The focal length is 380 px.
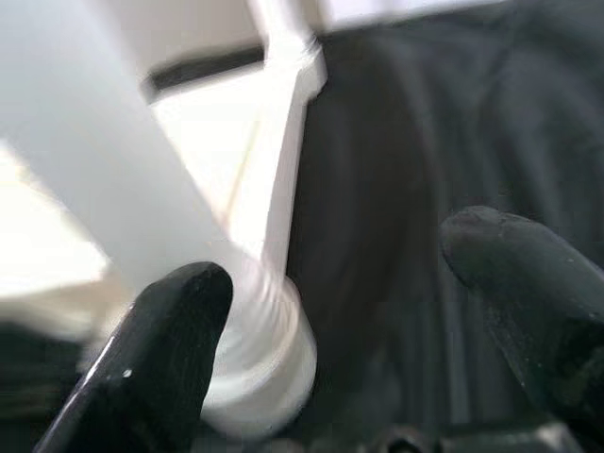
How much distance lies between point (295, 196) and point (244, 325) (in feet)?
0.53

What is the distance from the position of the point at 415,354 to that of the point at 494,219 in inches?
4.02

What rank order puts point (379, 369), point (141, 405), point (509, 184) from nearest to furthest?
1. point (141, 405)
2. point (379, 369)
3. point (509, 184)

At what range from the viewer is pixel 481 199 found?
232 mm

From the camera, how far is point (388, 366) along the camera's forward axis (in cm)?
16.7

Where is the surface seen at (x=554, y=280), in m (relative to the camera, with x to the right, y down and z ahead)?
(0.043, 0.010, 0.064)

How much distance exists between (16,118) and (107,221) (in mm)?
27

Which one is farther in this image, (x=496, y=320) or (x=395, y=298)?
(x=395, y=298)

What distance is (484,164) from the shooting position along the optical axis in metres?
0.26

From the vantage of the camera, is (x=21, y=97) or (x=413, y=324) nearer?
(x=21, y=97)

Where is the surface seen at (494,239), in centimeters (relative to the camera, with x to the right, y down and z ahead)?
(4.0, 0.4, 7.8)

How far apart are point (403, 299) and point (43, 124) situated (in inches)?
6.46

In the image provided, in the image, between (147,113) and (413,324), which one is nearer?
(147,113)

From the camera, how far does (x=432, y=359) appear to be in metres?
0.16

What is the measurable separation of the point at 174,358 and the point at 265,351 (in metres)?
0.07

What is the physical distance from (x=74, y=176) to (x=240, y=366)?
3.29 inches

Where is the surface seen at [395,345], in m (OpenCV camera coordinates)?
(0.043, 0.056, 0.173)

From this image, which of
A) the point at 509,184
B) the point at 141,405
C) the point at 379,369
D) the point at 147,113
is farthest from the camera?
the point at 509,184

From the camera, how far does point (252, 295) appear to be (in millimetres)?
127

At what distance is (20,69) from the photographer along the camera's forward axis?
2.88 inches

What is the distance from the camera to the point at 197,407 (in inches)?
2.95

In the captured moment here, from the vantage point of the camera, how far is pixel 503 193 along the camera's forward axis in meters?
0.23

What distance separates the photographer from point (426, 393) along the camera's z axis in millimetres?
155
